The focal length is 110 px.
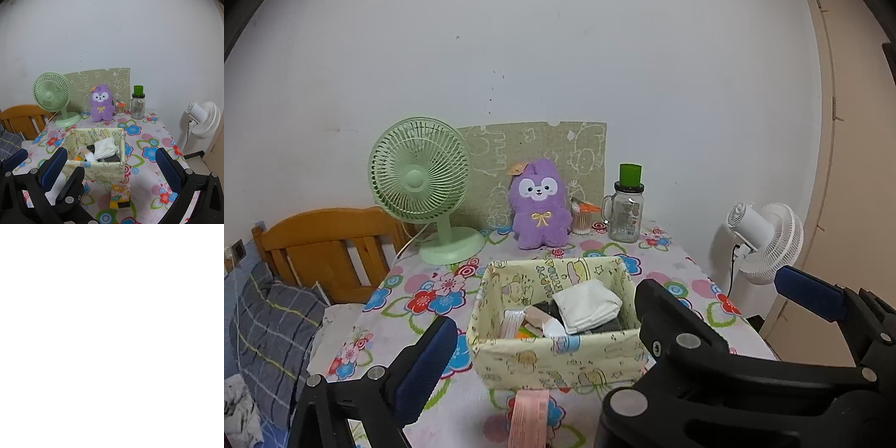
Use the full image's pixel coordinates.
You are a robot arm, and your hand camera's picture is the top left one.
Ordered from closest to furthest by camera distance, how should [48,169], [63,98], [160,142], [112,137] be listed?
1. [48,169]
2. [112,137]
3. [160,142]
4. [63,98]

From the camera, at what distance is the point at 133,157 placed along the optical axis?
35.5 cm

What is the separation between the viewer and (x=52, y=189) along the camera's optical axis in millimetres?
233

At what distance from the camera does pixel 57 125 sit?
59.3 centimetres

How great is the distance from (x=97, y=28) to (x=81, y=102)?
516 millimetres

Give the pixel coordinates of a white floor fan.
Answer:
[203,119]

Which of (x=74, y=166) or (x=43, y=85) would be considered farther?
(x=43, y=85)

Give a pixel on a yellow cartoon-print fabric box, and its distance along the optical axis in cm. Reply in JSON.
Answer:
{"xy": [105, 170], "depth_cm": 24.2}

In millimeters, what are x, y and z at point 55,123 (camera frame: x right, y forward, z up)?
(-376, 627, -73)

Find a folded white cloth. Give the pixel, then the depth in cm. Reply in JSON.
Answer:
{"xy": [106, 149], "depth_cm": 29.6}

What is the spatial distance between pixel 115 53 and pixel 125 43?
3.61 inches

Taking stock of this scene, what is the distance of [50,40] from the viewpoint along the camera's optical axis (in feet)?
1.694

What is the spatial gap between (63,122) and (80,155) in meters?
0.357

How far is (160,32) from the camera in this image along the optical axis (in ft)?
1.632

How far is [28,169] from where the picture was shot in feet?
0.950

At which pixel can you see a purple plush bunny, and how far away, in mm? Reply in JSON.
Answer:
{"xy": [101, 105], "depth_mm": 594}

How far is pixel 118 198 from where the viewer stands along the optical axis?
0.202 m

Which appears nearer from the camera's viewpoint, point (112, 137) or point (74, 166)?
point (74, 166)

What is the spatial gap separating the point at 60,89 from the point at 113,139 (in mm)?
342

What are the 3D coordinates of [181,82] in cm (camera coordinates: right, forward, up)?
(51.0, 63.7, 22.5)

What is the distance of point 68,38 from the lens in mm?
528

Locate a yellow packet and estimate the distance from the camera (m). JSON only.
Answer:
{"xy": [120, 196], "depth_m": 0.207}
